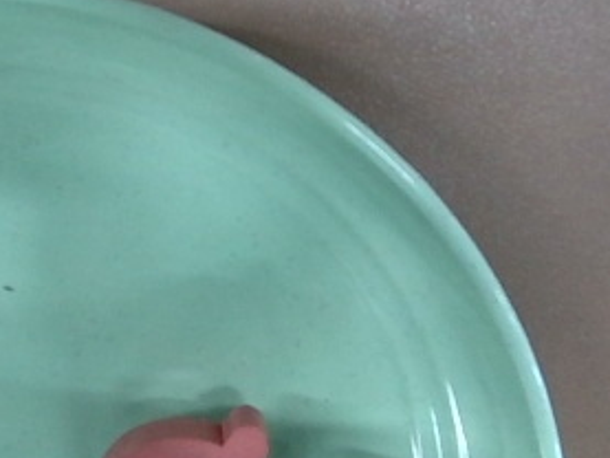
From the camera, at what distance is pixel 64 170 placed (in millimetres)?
150

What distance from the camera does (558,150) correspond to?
0.158 meters

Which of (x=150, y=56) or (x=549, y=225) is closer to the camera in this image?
(x=150, y=56)

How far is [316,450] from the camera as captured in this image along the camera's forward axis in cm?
16.5

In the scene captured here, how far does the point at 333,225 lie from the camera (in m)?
0.152

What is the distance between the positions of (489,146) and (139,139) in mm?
63

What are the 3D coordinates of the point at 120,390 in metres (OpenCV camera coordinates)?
(-0.035, 0.031, 0.161)

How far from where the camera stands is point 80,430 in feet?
0.533

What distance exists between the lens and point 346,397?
0.533ft

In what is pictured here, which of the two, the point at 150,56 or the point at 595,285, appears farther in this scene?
the point at 595,285

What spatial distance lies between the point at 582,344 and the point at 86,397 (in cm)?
9.5

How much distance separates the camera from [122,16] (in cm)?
12.7

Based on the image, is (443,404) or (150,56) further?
(443,404)

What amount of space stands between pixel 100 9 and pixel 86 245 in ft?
0.152

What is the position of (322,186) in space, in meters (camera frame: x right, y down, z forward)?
(0.003, -0.007, 0.148)

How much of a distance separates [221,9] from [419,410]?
0.269ft

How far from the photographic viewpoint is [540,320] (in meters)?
0.165

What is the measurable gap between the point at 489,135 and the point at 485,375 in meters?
0.043

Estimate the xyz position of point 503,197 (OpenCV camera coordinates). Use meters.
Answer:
(0.036, -0.006, 0.159)

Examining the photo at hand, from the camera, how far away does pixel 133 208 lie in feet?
0.499

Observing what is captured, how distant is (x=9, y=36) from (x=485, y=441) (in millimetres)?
110
